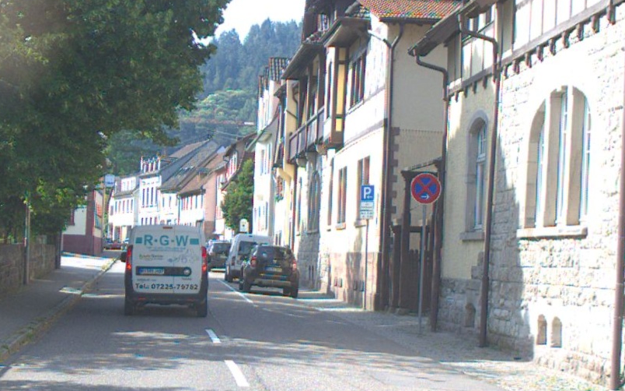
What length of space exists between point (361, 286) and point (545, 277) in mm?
16889

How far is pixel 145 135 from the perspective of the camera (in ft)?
109

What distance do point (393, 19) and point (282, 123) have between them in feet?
89.5

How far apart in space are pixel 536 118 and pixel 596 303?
414cm

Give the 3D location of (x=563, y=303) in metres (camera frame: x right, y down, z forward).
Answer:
(3.59, 1.48, 18.37)

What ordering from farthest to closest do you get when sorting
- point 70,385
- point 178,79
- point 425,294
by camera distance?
point 425,294
point 178,79
point 70,385

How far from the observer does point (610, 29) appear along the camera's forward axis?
17.0m

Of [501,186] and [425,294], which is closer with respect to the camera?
[501,186]

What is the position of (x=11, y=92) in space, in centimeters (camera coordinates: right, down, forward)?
(-574, -189, 2362)

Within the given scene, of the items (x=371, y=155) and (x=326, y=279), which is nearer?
(x=371, y=155)

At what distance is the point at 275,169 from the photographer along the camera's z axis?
6845 centimetres

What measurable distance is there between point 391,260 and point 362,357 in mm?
16021

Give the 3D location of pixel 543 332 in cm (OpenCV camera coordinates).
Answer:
(351, 199, 1950)

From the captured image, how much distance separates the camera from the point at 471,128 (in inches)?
960

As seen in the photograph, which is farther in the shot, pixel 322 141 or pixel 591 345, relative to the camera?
pixel 322 141

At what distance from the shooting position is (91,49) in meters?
24.2

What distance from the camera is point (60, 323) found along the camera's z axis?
72.1ft

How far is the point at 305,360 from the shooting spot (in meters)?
16.5

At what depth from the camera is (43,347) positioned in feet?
56.2

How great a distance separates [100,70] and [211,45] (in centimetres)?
426

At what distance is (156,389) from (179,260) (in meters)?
12.9

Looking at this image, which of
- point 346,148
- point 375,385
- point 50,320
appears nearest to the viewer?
point 375,385

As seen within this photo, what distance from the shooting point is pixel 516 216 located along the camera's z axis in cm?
2097
